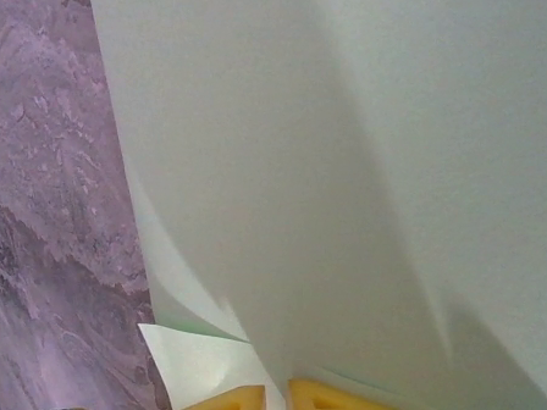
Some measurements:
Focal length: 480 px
the spot at [219, 331] further from lens than the spot at [497, 404]
=> Yes
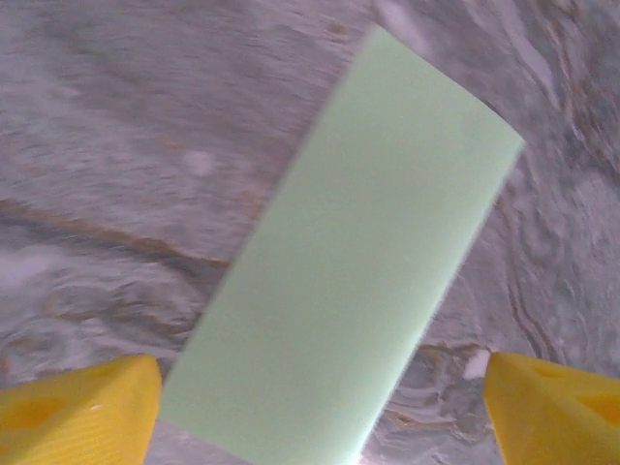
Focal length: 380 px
the spot at [101, 105] further from lens than the spot at [387, 78]
=> No
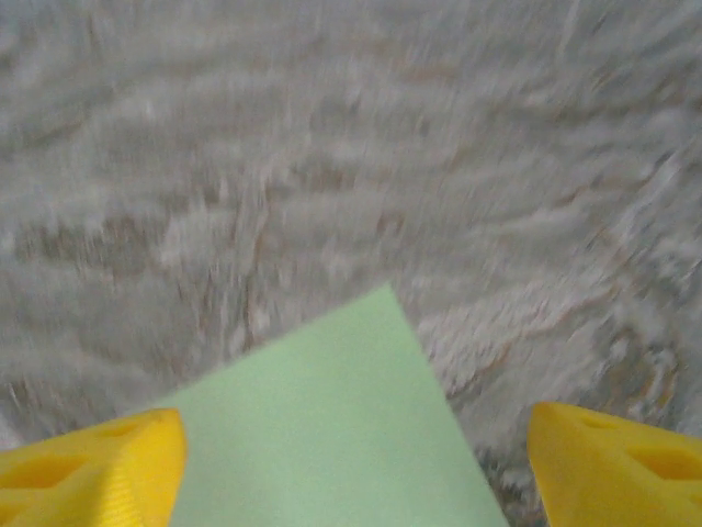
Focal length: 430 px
the spot at [60, 305] further from lens than the spot at [533, 348]
=> Yes
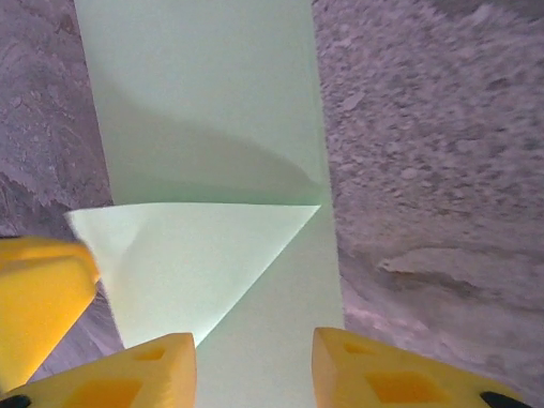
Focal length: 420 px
the spot at [48, 316] further from lens than the spot at [387, 376]
=> Yes
